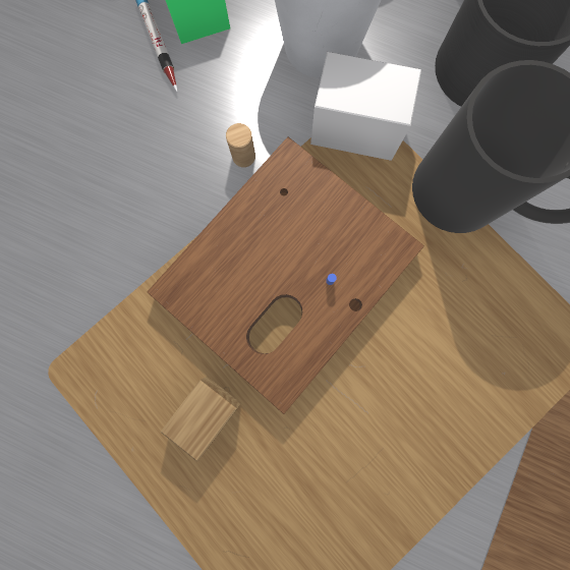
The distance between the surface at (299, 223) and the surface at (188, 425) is 16.6 cm.
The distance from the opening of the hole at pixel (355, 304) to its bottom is 1.0 cm.
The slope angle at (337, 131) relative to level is 90 degrees.
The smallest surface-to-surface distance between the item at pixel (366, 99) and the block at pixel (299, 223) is 1.5 cm.
